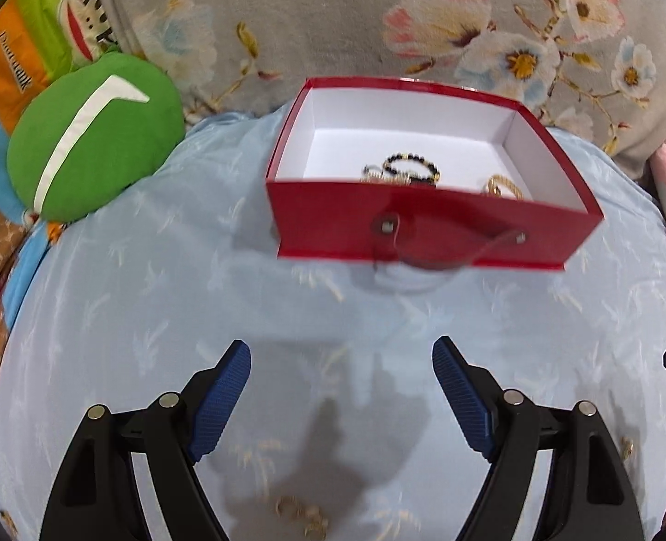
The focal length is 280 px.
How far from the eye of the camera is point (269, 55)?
0.36m

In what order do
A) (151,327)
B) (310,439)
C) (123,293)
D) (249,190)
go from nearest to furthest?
(310,439)
(151,327)
(123,293)
(249,190)

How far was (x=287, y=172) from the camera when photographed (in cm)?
26.1

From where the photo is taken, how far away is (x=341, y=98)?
0.35m

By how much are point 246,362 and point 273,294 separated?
0.448 feet

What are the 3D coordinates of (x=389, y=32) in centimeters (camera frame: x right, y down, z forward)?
(8.5, -37.0, 32.0)

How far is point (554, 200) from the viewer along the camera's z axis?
26.4 centimetres

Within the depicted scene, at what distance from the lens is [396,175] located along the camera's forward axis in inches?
12.93

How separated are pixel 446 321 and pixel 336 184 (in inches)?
5.65

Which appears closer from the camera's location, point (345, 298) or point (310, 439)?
point (310, 439)

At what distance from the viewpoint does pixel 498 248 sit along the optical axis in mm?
238

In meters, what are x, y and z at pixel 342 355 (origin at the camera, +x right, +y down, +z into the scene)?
(0.007, 0.065, 0.210)

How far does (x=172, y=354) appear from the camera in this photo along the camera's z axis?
0.680 feet

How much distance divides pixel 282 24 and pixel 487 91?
1.242ft

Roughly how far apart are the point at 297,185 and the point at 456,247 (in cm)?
15.0

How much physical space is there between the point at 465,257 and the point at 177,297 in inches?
11.00

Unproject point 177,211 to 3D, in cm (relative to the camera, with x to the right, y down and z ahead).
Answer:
(-19.7, -7.3, 31.6)

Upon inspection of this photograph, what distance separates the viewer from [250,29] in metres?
0.31

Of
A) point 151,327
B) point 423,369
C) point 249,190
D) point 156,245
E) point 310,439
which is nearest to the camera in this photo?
point 310,439

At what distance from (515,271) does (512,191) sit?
132 millimetres

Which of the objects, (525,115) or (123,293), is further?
(525,115)

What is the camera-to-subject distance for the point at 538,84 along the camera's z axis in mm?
349

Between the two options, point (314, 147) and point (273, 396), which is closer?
point (273, 396)
